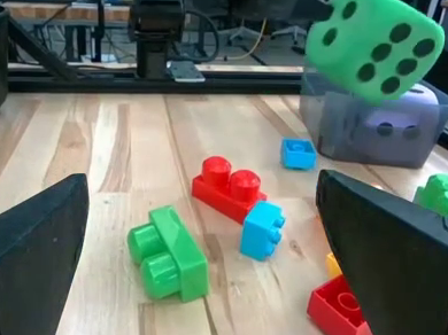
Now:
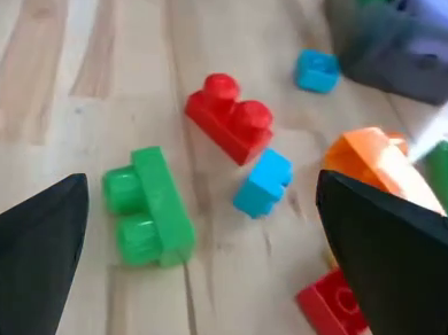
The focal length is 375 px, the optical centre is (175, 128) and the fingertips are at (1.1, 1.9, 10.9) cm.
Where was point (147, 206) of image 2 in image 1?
[165, 246]
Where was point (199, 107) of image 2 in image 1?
[201, 184]
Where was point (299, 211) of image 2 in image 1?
[301, 253]
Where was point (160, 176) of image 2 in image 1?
[173, 223]
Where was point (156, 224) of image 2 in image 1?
[174, 257]
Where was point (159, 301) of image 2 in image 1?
[184, 325]
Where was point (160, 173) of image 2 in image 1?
[173, 222]
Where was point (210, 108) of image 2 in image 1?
[210, 183]
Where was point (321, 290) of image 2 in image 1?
[323, 295]
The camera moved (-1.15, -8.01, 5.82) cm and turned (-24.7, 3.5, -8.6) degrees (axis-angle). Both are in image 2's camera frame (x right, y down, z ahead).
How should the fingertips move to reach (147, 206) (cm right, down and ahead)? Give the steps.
Match in image 1: (165, 246)
Lens distortion: small
Corrected for the turn = (165, 246) rotated by (24.7, -3.5, 8.6) degrees = (138, 77)
Disparity in y = 77 - 206 = -129 px
Pixels from centre = 77 - 128 = -51 px
Depth = (focal length * move down - pixels from centre * move ahead) / disparity = (375 * (-8.01) - (-51) * 5.82) / (-129) = (-3003.75 - (-296.82)) / (-129) = -2706.93 / (-129) = 21.0 cm
Right of the camera = (x - centre x) * depth / focal length = (147 - 175) * 21.0 / 375 = -1.6 cm
Down from the camera = (y - centre y) * depth / focal length = (206 - 128) * 21.0 / 375 = 4.4 cm
From the fingertips = (right, down, depth) - fingertips = (-1.6, 4.4, 21.0) - (1.1, 1.9, 10.9) = (-2.7, 2.5, 10.1) cm
Between the fingers? no
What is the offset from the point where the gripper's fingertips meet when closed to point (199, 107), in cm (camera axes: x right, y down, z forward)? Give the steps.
Match in image 1: (201, 184)
Lens distortion: small
Corrected for the turn = (201, 184) rotated by (24.7, -3.5, 8.6) degrees = (182, 21)
Disparity in y = 21 - 107 = -86 px
Pixels from centre = 21 - 128 = -107 px
Depth = (focal length * move down - pixels from centre * move ahead) / disparity = (375 * (-8.01) - (-107) * 5.82) / (-86) = (-3003.75 - (-622.74)) / (-86) = -2381.01 / (-86) = 27.7 cm
Right of the camera = (x - centre x) * depth / focal length = (199 - 175) * 27.7 / 375 = 1.8 cm
Down from the camera = (y - centre y) * depth / focal length = (107 - 128) * 27.7 / 375 = -1.6 cm
From the fingertips = (right, down, depth) - fingertips = (1.8, -1.6, 27.7) - (1.1, 1.9, 10.9) = (0.7, -3.5, 16.8) cm
Between the fingers? no
